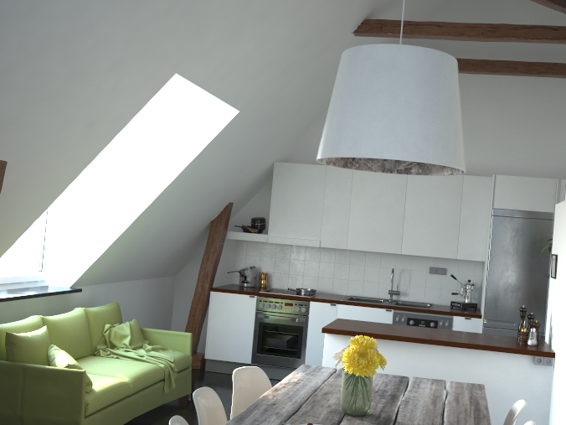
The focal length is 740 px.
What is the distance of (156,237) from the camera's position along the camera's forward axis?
7.35 metres

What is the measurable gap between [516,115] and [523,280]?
6.48ft

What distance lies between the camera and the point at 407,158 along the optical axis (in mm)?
3091

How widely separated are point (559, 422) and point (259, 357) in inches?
154

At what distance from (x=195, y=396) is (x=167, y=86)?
8.72ft

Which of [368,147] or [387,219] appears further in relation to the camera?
[387,219]

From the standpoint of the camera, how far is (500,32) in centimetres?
655

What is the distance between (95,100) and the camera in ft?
14.7

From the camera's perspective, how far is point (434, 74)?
319 centimetres

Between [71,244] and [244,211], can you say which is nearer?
[71,244]

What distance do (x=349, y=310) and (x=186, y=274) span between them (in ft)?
7.38

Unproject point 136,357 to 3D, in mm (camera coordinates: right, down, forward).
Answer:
(-1202, 1198, 6238)

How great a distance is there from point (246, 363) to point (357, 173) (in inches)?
94.0

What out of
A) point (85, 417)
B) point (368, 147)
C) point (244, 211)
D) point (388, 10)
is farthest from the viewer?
point (244, 211)

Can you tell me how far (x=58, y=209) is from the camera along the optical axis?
264 inches

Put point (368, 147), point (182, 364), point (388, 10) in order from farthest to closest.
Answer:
point (388, 10)
point (182, 364)
point (368, 147)

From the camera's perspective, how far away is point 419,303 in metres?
8.30

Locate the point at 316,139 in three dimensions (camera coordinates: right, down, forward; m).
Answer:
(0.39, -0.86, 8.72)

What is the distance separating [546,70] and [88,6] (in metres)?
5.49

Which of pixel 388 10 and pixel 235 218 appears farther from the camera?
pixel 235 218

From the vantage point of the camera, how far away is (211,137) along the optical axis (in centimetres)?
641

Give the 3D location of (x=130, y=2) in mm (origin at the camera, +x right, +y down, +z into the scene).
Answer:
(-799, -1100, 3973)

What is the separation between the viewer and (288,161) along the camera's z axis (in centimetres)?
879
